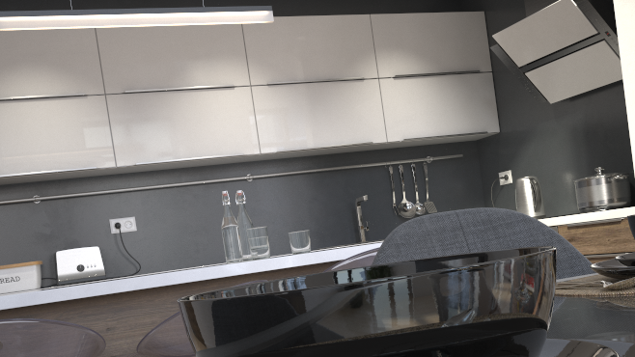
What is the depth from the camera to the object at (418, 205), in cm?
570.4
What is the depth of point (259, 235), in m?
3.060
